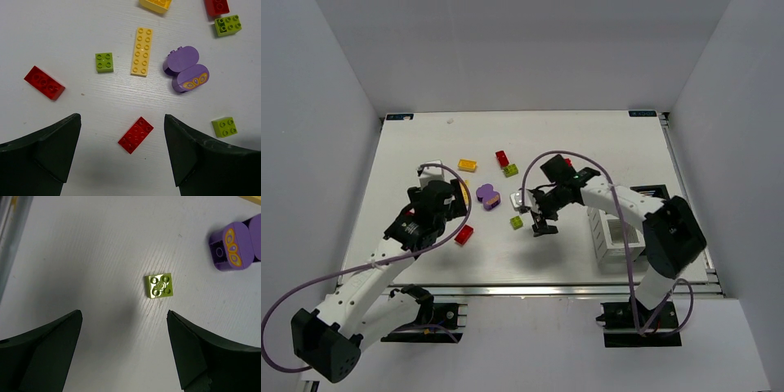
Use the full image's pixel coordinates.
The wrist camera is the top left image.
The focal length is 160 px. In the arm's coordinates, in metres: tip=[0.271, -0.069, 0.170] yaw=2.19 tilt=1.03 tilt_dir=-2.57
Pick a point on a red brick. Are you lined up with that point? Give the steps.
Red brick: pixel (135, 134)
Spot straight below the gripper: (118, 120)
Error right in the image ≈ 0.032 m
Error up in the image ≈ -0.026 m
Image right, in the arm's axes = (cos(yaw), sin(yaw)) = (cos(2.19), sin(2.19)) = (-0.580, 0.814)
Image up, in the arm's axes = (-sin(yaw), cos(yaw)) = (-0.814, -0.580)
Move = error right × image right + error up × image up = 0.032 × (-0.580, 0.814) + (-0.026) × (-0.814, -0.580) = (0.003, 0.041) m
Goal = tip + move = (0.271, -0.069) + (0.003, 0.041) = (0.274, -0.028) m
Distance to move = √(0.003² + 0.041²) = 0.041 m
Lined up (within 0.02 m)? 0.041 ≥ 0.02, so no
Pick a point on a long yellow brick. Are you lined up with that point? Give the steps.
Long yellow brick: pixel (142, 51)
Spot straight below the gripper: (118, 120)
Error right in the image ≈ 0.044 m
Error up in the image ≈ 0.133 m
Image right, in the arm's axes = (cos(yaw), sin(yaw)) = (cos(2.19), sin(2.19)) = (-0.580, 0.814)
Image up, in the arm's axes = (-sin(yaw), cos(yaw)) = (-0.814, -0.580)
Move = error right × image right + error up × image up = 0.044 × (-0.580, 0.814) + 0.133 × (-0.814, -0.580) = (-0.134, -0.041) m
Goal = tip + move = (0.271, -0.069) + (-0.134, -0.041) = (0.137, -0.110) m
Distance to move = √((-0.134)² + (-0.041)²) = 0.140 m
Lined up (within 0.02 m)? 0.140 ≥ 0.02, so no
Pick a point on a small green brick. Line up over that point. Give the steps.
Small green brick: pixel (104, 62)
Spot straight below the gripper: (118, 120)
Error right in the image ≈ -0.027 m
Error up in the image ≈ 0.107 m
Image right, in the arm's axes = (cos(yaw), sin(yaw)) = (cos(2.19), sin(2.19)) = (-0.580, 0.814)
Image up, in the arm's axes = (-sin(yaw), cos(yaw)) = (-0.814, -0.580)
Move = error right × image right + error up × image up = -0.027 × (-0.580, 0.814) + 0.107 × (-0.814, -0.580) = (-0.071, -0.084) m
Goal = tip + move = (0.271, -0.069) + (-0.071, -0.084) = (0.200, -0.153) m
Distance to move = √((-0.071)² + (-0.084)²) = 0.110 m
Lined up to begin with (within 0.02 m)? 0.110 ≥ 0.02, so no
